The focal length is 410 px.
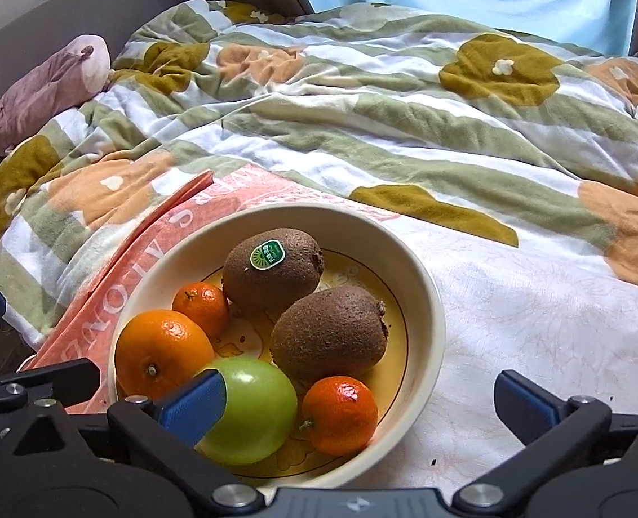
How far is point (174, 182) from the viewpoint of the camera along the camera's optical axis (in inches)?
29.61

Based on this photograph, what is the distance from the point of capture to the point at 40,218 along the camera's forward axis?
2.184 ft

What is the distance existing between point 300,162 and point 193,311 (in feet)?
1.679

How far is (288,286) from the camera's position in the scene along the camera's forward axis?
9.68 inches

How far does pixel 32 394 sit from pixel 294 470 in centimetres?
13.1

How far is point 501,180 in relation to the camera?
1.838 feet

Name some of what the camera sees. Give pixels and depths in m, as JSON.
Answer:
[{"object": "green sticker", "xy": [269, 254], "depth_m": 0.248}, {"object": "green apple", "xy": [252, 416], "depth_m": 0.181}, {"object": "cream bowl", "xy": [427, 316], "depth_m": 0.217}]

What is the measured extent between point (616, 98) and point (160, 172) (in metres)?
0.892

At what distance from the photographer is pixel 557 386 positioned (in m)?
0.202

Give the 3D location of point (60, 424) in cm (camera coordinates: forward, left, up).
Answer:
(7.3, 5.7, -3.4)

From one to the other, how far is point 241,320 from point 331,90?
689 millimetres

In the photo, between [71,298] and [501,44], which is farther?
[501,44]

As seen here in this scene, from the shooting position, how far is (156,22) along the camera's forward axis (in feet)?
3.554

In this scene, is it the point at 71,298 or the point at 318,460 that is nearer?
the point at 318,460

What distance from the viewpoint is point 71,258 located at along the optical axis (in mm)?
657

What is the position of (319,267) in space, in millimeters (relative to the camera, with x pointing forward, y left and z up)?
(255, 0, -5)

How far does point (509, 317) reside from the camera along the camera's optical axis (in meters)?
0.239

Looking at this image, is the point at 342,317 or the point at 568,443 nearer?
the point at 568,443
